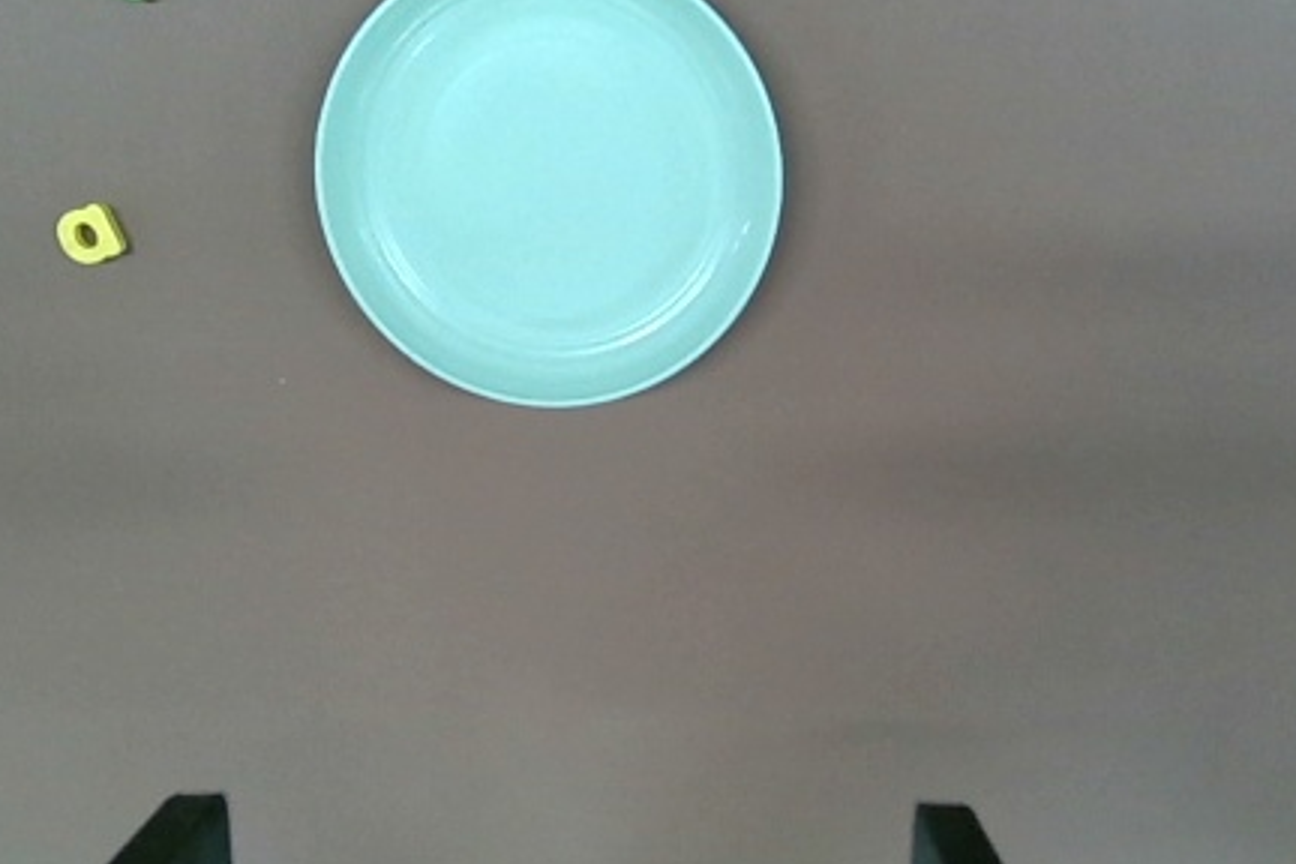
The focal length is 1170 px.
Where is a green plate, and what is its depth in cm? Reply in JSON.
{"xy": [553, 169], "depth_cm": 51.3}
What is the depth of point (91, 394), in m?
0.551
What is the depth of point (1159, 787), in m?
0.633
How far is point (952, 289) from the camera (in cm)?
53.7
